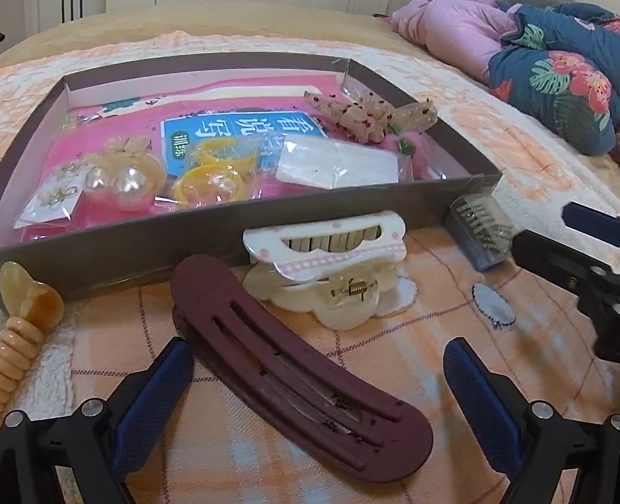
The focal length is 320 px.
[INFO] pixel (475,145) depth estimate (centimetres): 29
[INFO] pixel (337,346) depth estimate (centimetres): 12
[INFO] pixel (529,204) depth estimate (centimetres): 23
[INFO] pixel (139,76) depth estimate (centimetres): 23
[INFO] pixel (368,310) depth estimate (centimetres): 13
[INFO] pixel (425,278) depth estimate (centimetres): 16
